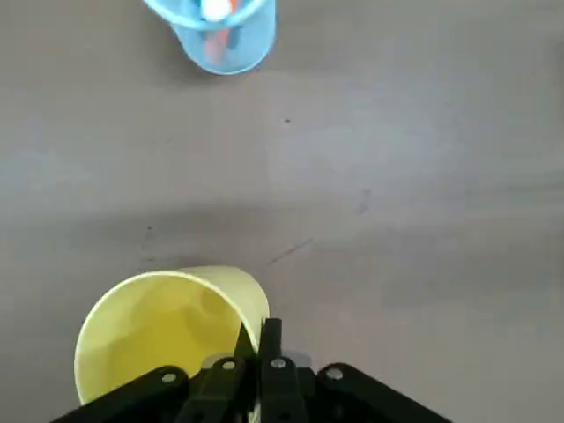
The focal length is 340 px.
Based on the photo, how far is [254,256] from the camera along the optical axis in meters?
0.307

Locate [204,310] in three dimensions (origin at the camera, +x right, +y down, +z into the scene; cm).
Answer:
(-4.8, 6.0, 21.0)

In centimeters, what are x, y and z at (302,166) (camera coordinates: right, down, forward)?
(1.7, -4.1, 29.9)

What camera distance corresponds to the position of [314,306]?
0.312 m

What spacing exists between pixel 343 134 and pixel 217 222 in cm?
13.5

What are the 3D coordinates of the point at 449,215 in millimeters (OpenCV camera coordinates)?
(149, 2, 304)

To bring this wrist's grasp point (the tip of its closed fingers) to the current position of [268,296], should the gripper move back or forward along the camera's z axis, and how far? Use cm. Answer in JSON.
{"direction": "forward", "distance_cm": 15.5}

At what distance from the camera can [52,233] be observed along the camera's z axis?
304 millimetres

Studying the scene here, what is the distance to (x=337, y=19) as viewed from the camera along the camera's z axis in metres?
0.286

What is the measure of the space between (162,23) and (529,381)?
46.3 cm

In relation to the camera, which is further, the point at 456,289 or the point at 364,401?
the point at 456,289

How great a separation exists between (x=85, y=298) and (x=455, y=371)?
0.350 metres

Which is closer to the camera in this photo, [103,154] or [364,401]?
[364,401]

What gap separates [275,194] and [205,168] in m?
0.065

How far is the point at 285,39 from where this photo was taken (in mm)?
288

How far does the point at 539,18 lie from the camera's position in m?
0.286

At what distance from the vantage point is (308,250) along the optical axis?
30.7cm

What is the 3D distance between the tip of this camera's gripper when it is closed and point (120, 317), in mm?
68

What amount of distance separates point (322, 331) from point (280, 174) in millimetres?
149

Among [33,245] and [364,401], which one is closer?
[364,401]

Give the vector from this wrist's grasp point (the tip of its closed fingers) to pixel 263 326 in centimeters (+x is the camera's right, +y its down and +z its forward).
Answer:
(0.0, -0.7, -1.2)

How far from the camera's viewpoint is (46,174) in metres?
0.299

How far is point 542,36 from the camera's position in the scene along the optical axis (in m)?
0.288

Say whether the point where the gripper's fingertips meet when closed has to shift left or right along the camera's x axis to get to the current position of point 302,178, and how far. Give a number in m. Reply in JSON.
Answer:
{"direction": "right", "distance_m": 0.026}

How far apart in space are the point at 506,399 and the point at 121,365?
347 millimetres
